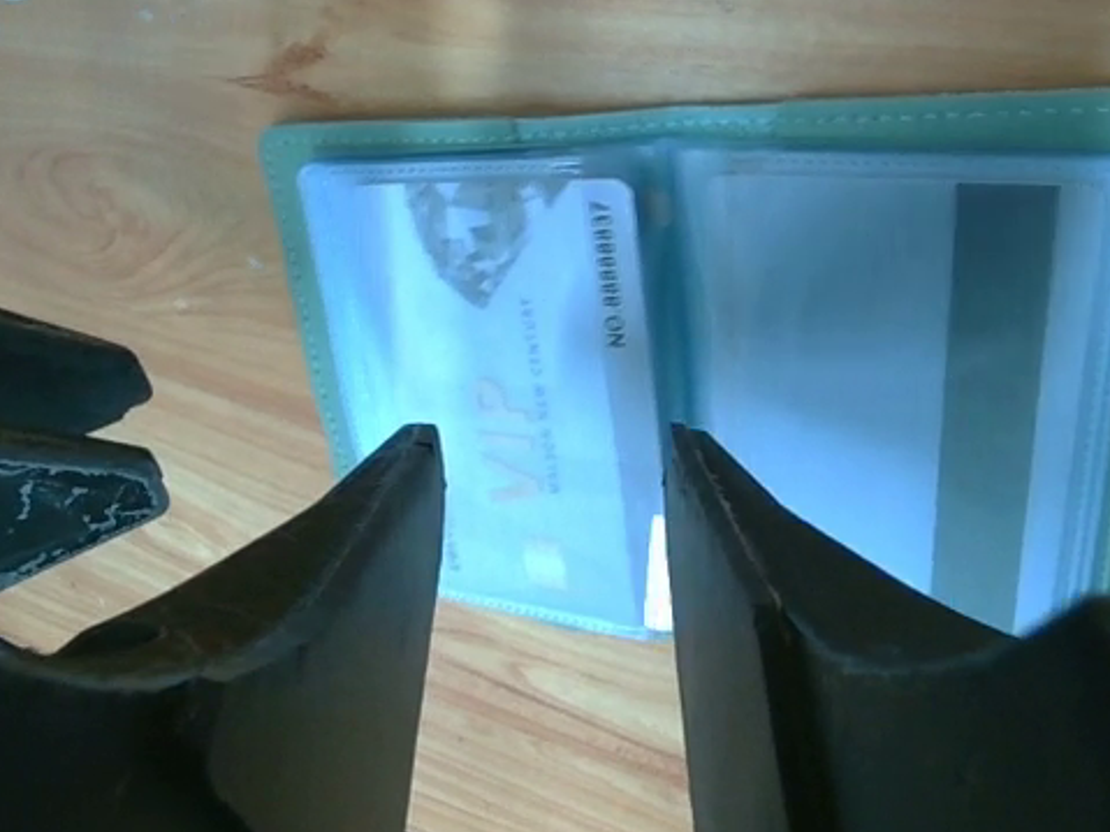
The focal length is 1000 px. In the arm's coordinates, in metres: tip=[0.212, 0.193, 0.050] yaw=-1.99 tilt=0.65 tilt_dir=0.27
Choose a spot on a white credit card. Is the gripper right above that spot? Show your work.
White credit card: pixel (483, 267)
Where the gripper would land: (586, 382)
Gap right in the image ≈ -0.018 m
Gap up in the image ≈ 0.018 m
Image right, in the arm's axes = (cos(yaw), sin(yaw)) = (cos(-1.99), sin(-1.99)) = (-0.407, -0.913)
Image up, in the arm's axes = (-sin(yaw), cos(yaw)) = (0.913, -0.407)
Move = gap right × image right + gap up × image up = -0.018 × (-0.407, -0.913) + 0.018 × (0.913, -0.407) = (0.024, 0.009) m
New position = tip + move = (0.212, 0.193) + (0.024, 0.009) = (0.236, 0.202) m
Distance to move = √(0.024² + 0.009²) = 0.026 m
Lined up (within 0.02 m)? 0.026 ≥ 0.02, so no
